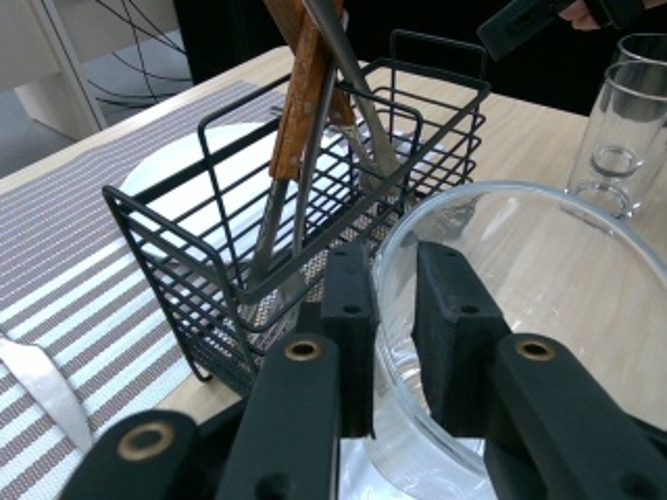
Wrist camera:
| the surface at (449,163)-to-surface at (420,86) depth gap | 124 mm |
| dist the surface at (230,365) to the surface at (236,169) | 242 mm |
| camera depth of the surface at (17,34) | 1405 mm |
| proximity winner the surface at (230,365) vs the surface at (236,169) | the surface at (230,365) |
| the surface at (174,292) z-depth | 204 mm |
| the surface at (386,142) depth from viewpoint | 267 mm |
| range the surface at (17,34) to the surface at (420,86) | 1431 mm |
